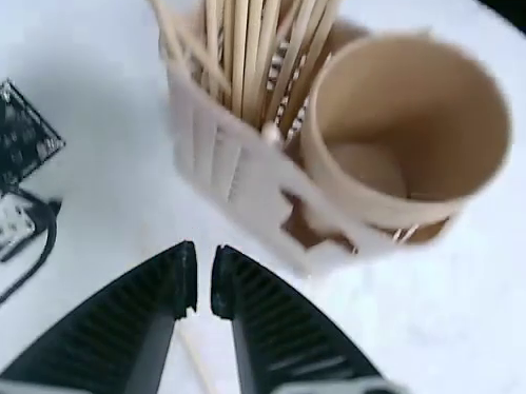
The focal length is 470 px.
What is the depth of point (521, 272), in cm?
36.2
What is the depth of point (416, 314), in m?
0.349
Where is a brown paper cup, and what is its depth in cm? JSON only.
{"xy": [406, 127], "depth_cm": 24.1}
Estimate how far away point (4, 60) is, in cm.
40.1
